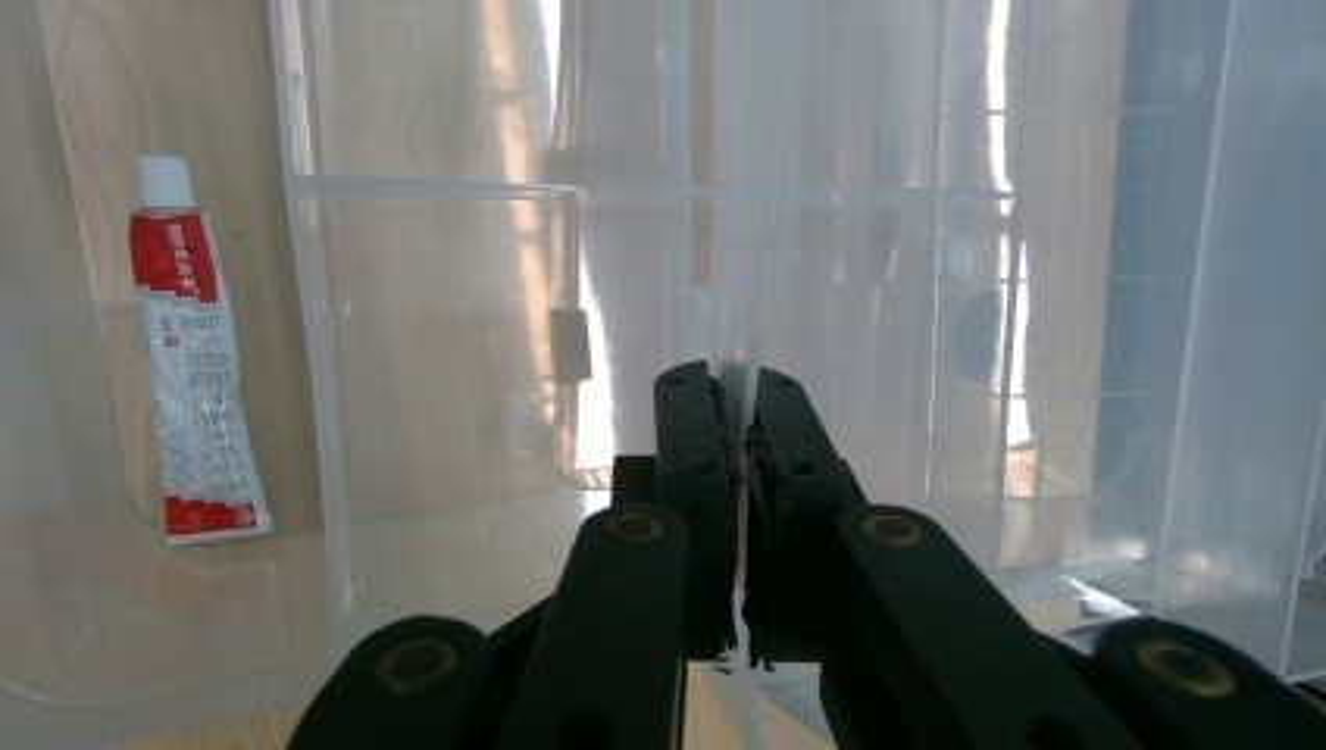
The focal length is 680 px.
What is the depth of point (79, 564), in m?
0.223
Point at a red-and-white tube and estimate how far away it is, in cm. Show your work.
Pixel: (189, 351)
Edges: (171, 157), (219, 538)
Size in the image = √((219 − 171)² + (538 − 157)²) = 384 px
Physical size ≈ 12.2 cm
Depth = focal length × physical size ÷ size in the image = 680 × 12.2 ÷ 384 = 21.6 cm
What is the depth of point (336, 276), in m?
0.229
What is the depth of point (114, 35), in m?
0.199
